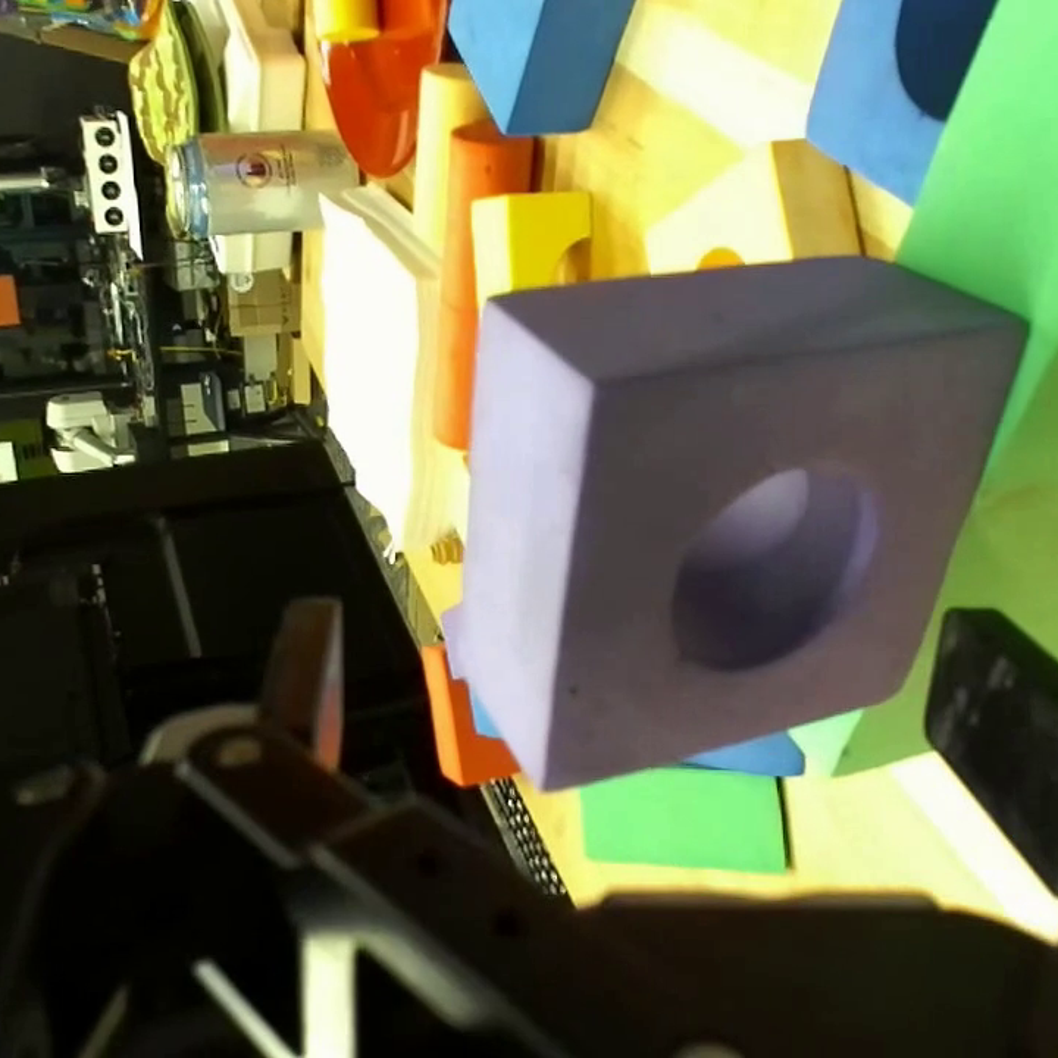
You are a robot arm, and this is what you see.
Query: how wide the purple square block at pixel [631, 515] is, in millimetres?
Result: Approx. 84 millimetres
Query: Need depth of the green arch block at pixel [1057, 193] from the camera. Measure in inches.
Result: Approx. 6.3 inches
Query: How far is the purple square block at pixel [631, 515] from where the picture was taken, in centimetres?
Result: Approx. 15.1 centimetres
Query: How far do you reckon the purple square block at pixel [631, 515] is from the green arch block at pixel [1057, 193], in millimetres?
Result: Approx. 80 millimetres
